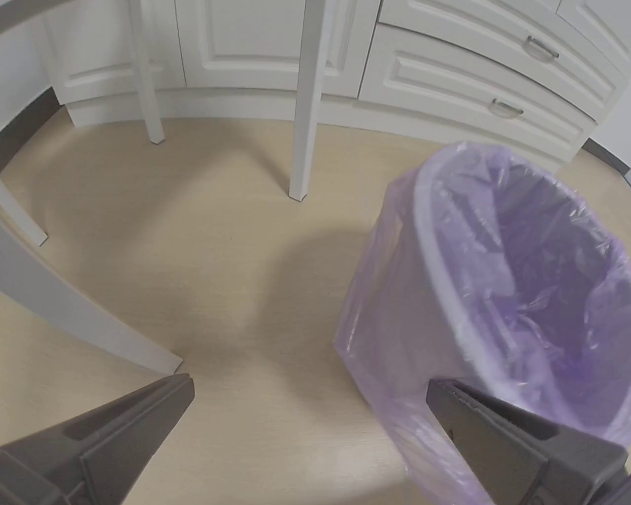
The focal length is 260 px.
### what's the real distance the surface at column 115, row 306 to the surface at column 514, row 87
938 millimeters

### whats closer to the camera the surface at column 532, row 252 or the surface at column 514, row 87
The surface at column 532, row 252

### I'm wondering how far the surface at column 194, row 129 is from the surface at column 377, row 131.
462 millimeters

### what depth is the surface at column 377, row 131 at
629 millimeters

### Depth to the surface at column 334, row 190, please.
475 millimeters

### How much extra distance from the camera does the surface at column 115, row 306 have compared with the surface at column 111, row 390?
59 millimeters

